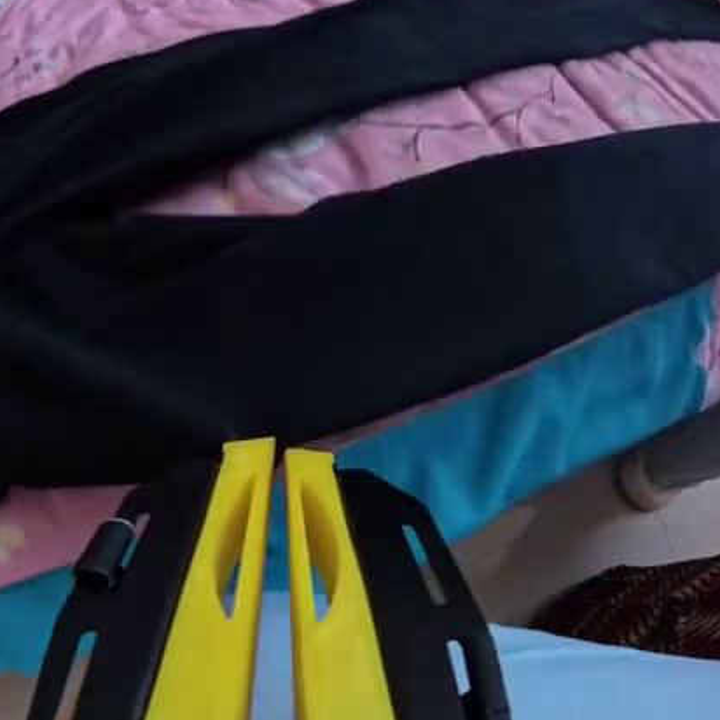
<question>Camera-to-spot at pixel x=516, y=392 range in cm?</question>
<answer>roughly 36.5 cm</answer>
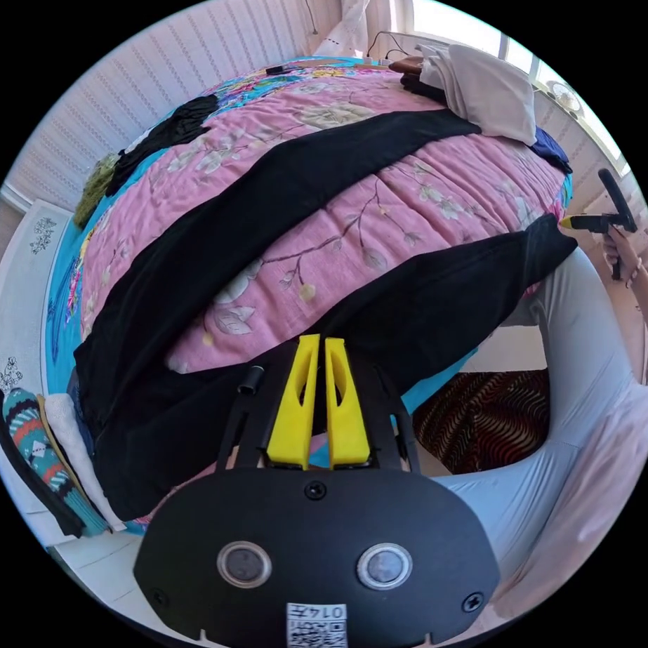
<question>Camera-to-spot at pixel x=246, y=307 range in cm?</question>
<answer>roughly 27.2 cm</answer>
